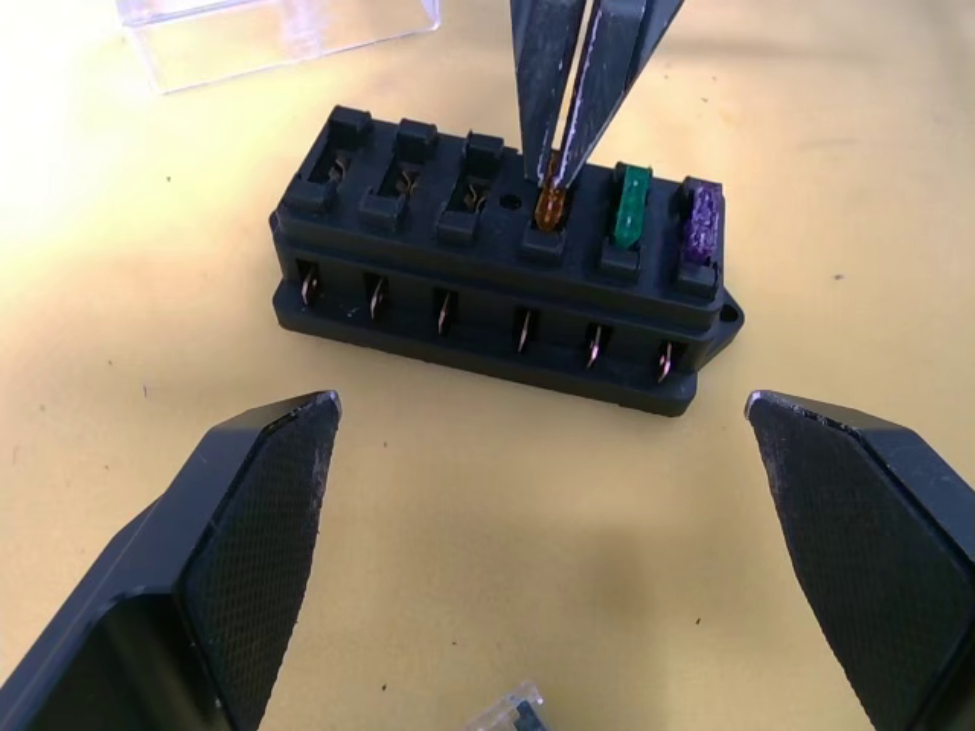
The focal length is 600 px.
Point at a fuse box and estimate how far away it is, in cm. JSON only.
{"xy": [501, 258], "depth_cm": 11.5}
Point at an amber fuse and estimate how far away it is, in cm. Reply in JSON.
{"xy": [550, 203], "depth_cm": 11.4}
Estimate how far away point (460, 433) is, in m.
0.126
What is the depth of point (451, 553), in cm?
11.2
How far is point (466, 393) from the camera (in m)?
0.131
